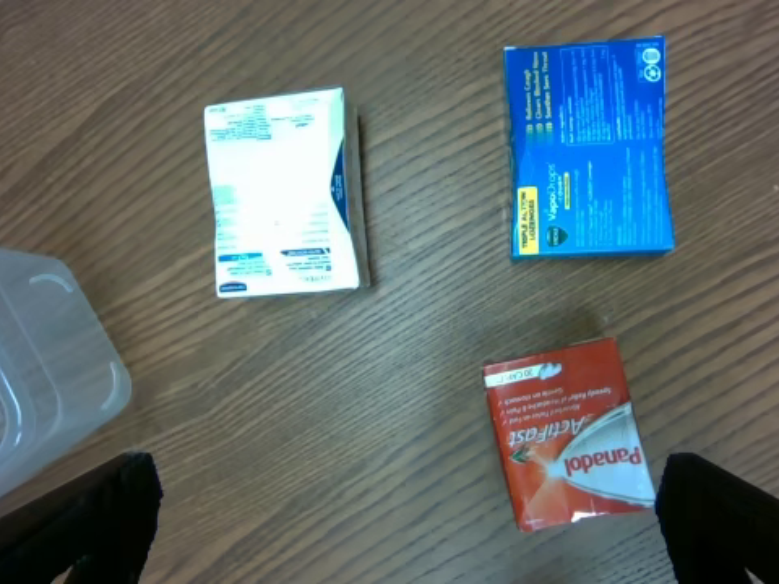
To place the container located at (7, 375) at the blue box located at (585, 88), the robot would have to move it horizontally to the right in the image.
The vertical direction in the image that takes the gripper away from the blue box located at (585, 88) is down.
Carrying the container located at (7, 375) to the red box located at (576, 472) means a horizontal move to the right in the frame.
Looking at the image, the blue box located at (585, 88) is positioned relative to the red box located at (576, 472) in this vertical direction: up.
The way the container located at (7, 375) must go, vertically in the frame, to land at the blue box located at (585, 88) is up.
